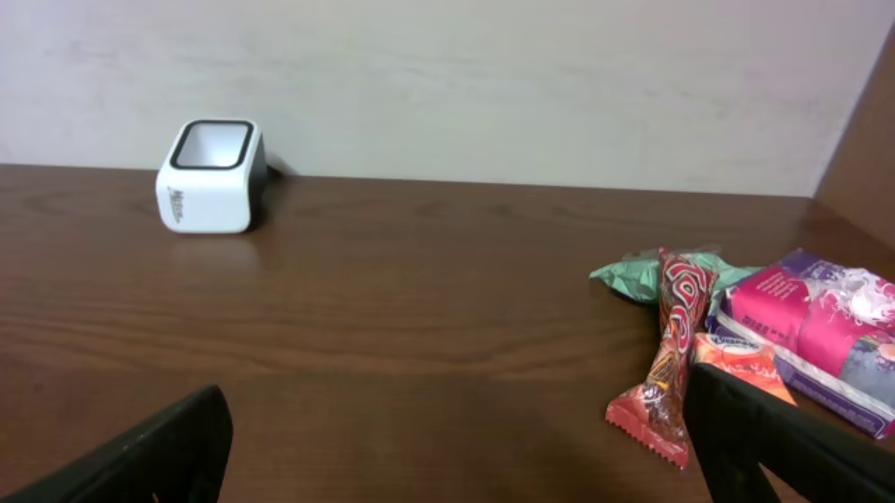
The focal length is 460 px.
Q: Which of these is nearer to the robot's fingertips: the red patterned bar seen at x=670, y=355 or the magenta packet seen at x=811, y=329?
A: Should be the red patterned bar.
Q: What is the remaining forward travel for the fingers to reach the green wrapper seen at x=636, y=273? (in inches)
A: About 10.9 inches.
Q: Ignoring left-right and up-down, how far ahead of the fingers along the approach axis is the orange packet seen at x=748, y=366? (in inches)
A: The orange packet seen at x=748, y=366 is 6.8 inches ahead.
Q: Estimate how far the orange packet seen at x=748, y=366 sits to the left or right of the gripper tips. (in inches)
A: Maybe 8.1 inches right.
Q: What lateral offset do the fingertips have to make up to be aligned with the green wrapper seen at x=636, y=273? (in inches)
A: About 6.5 inches right.
